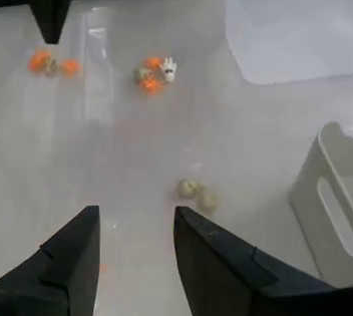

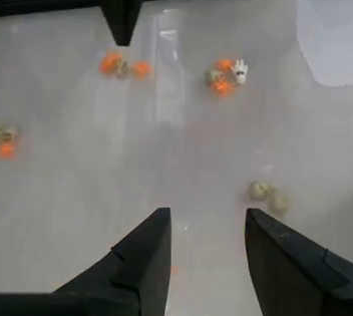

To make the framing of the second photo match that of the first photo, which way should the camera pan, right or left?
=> right
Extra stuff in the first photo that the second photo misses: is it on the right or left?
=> right
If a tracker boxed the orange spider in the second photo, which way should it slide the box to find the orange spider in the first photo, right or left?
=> left
